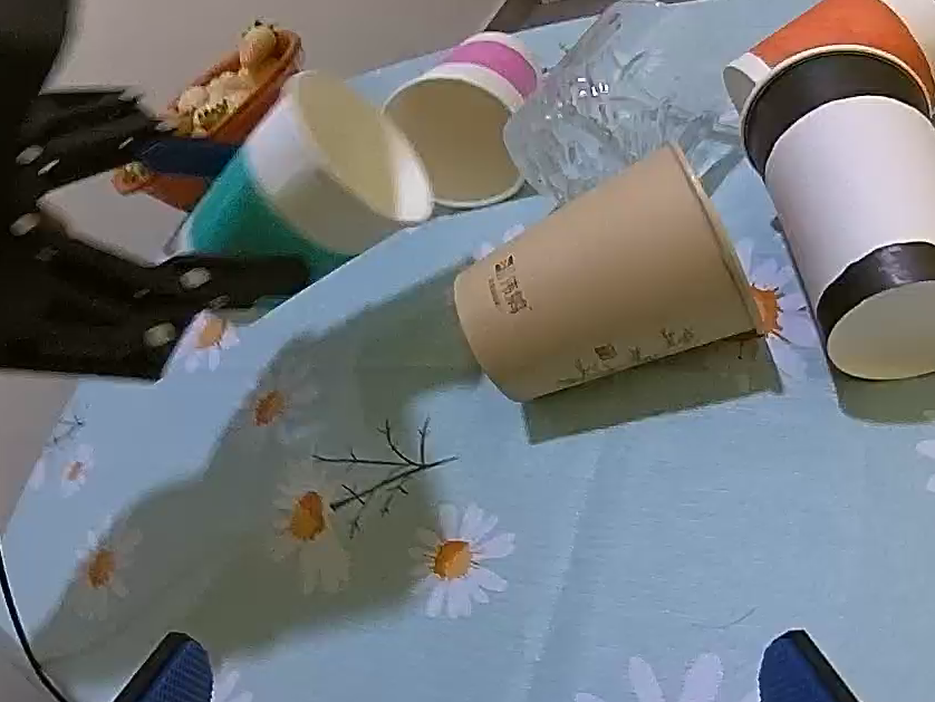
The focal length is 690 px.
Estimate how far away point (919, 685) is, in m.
0.145
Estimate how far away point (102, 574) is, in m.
0.327
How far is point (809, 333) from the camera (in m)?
0.213
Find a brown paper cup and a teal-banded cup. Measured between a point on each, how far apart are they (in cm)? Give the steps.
Brown paper cup: pixel (622, 278), depth ≈ 20.1 cm
Teal-banded cup: pixel (324, 178), depth ≈ 20.8 cm
Difference in the image plane ≈ 10.1 cm
Depth difference = 20.8 − 20.1 = 0.7 cm
Distance = √(difference in the image plane² + depth difference²) = √(10.1² + 0.7²) = 10.1 cm
